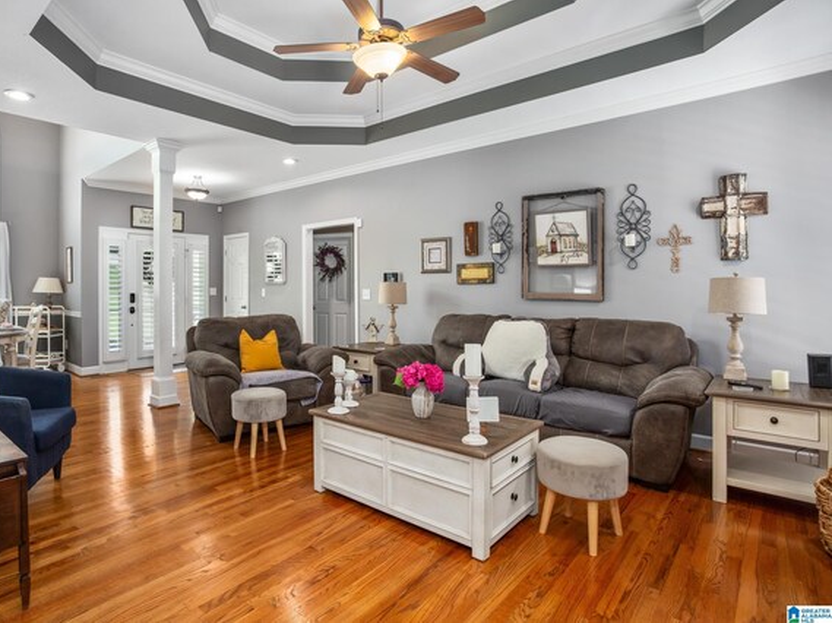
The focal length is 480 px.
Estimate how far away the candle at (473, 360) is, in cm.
233.7
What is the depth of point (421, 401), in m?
2.760
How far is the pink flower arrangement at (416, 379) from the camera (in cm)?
273.2
